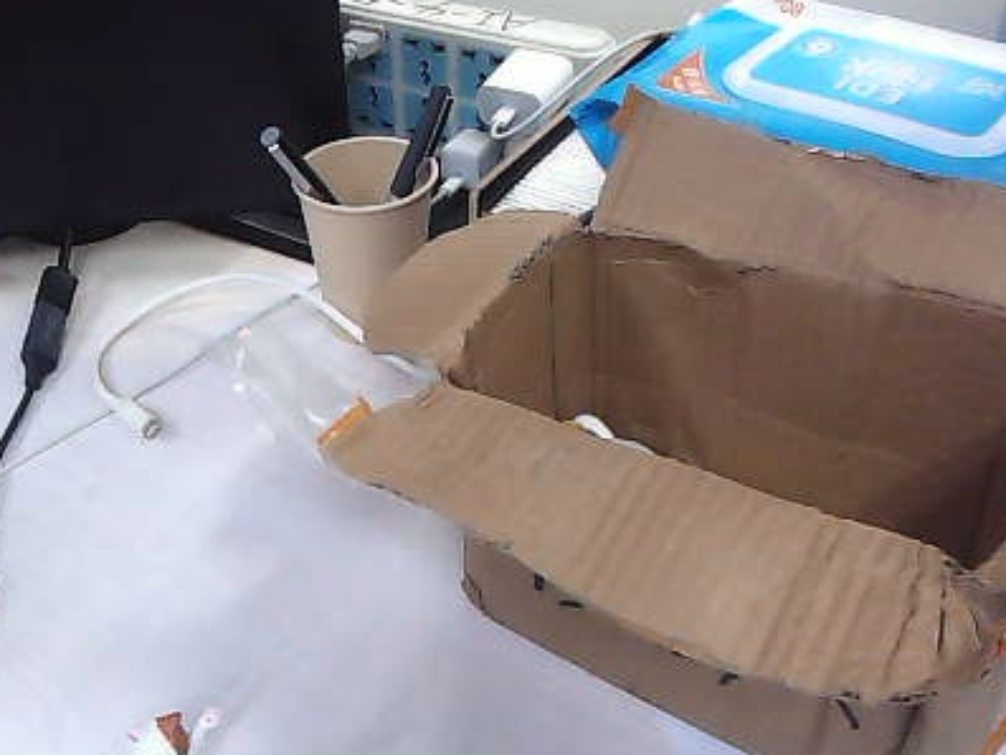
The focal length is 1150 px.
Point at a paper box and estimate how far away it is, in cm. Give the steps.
Pixel: (870, 361)
Opposite edges: (692, 721), (829, 155)
Size in pixels = √((829 − 692)² + (721 − 155)²) = 582 px
Real size ≈ 21.9 cm
Depth = focal length × real size / size in pixels = 1150 × 21.9 / 582 = 43.3 cm
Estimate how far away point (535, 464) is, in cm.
36.4
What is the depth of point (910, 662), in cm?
29.2
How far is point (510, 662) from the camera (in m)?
0.471
